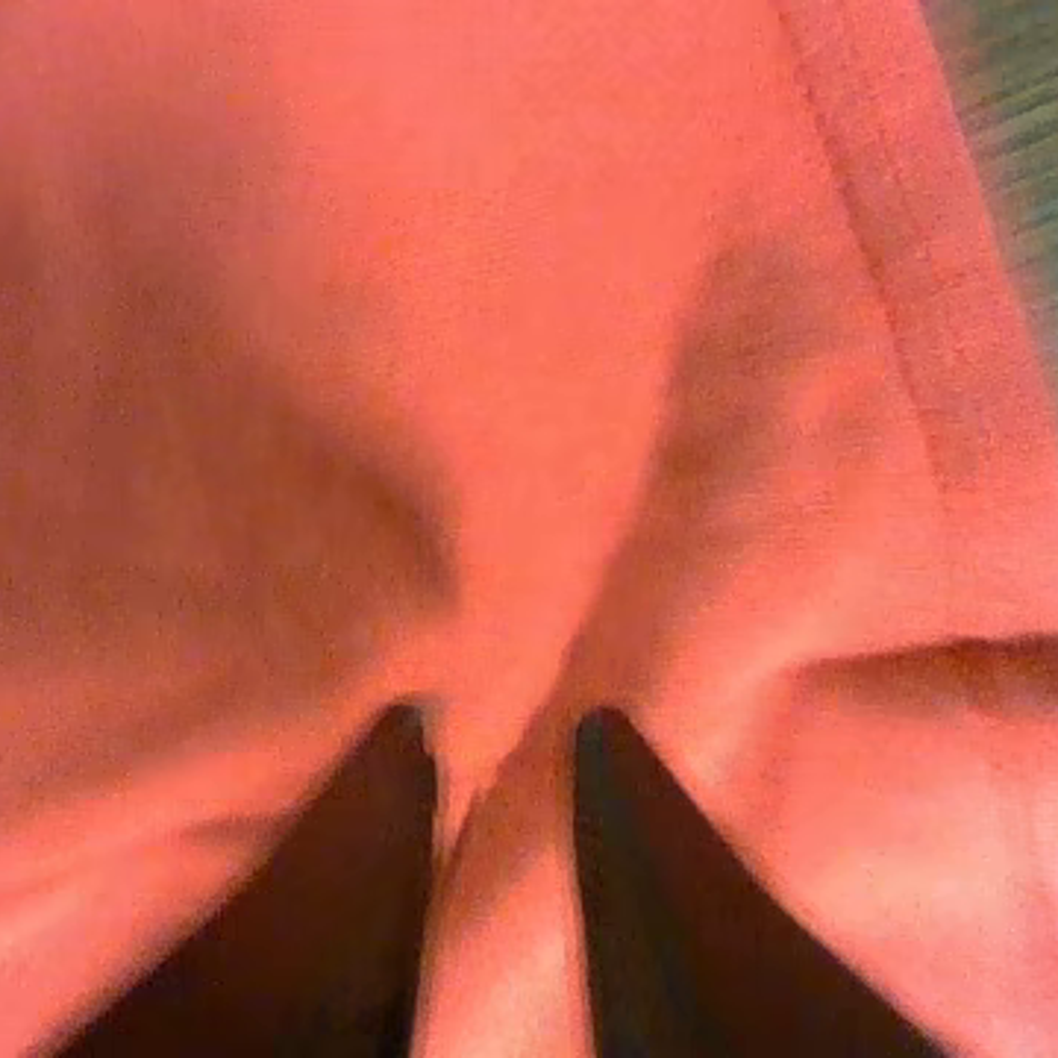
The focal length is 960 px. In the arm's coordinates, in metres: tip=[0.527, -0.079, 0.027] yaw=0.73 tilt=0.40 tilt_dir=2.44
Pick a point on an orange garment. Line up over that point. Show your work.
Orange garment: pixel (224, 368)
Spot straight below the gripper: (513, 782)
Gap right in the picture ≈ -0.038 m
Gap up in the picture ≈ 0.054 m
Picture right, in the arm's axes = (cos(yaw), sin(yaw)) = (cos(0.73), sin(0.73)) = (0.745, 0.667)
Picture up, in the arm's axes = (-sin(yaw), cos(yaw)) = (-0.667, 0.745)
Move = gap right × picture right + gap up × picture up = -0.038 × (0.745, 0.667) + 0.054 × (-0.667, 0.745) = (-0.064, 0.015) m
New position = tip + move = (0.527, -0.079) + (-0.064, 0.015) = (0.463, -0.064) m
Length of the move = √((-0.064)² + 0.015²) = 0.066 m
Lined up already (within 0.02 m)? 0.066 ≥ 0.02, so no
